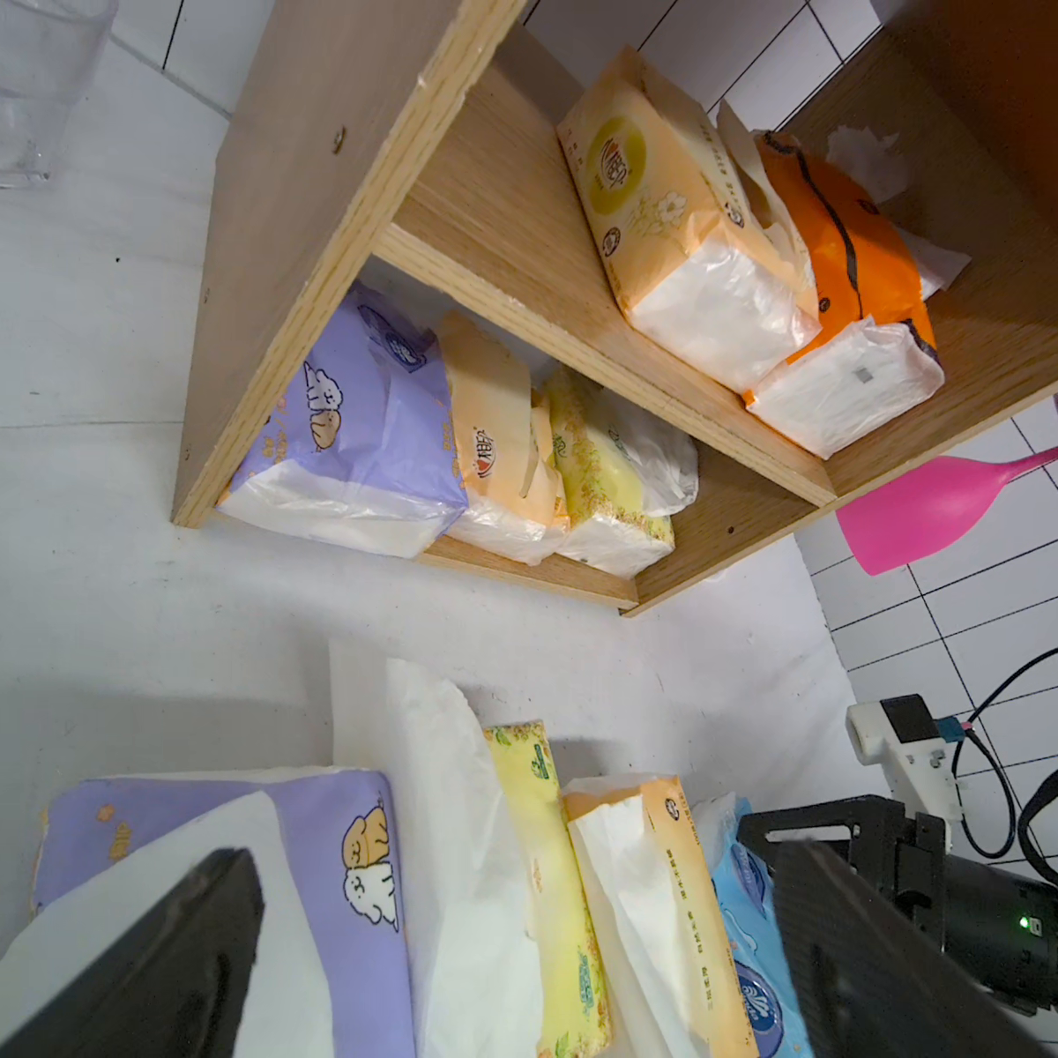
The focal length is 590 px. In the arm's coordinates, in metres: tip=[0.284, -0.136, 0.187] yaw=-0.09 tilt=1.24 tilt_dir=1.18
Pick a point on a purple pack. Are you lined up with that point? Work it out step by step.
Purple pack: pixel (110, 817)
Going straight down, the gripper lands at: (158, 946)
Error right in the picture ≈ -0.036 m
Error up in the picture ≈ 0.022 m
Picture right, in the arm's axes = (cos(yaw), sin(yaw)) = (cos(-0.09), sin(-0.09)) = (0.996, -0.090)
Picture up, in the arm's axes = (-sin(yaw), cos(yaw)) = (0.090, 0.996)
Move = error right × picture right + error up × picture up = -0.036 × (0.996, -0.090) + 0.022 × (0.090, 0.996) = (-0.034, 0.025) m
New position = tip + move = (0.284, -0.136) + (-0.034, 0.025) = (0.250, -0.111) m
Distance to move = √((-0.034)² + 0.025²) = 0.042 m
Lined up (within 0.02 m)? 0.042 ≥ 0.02, so no
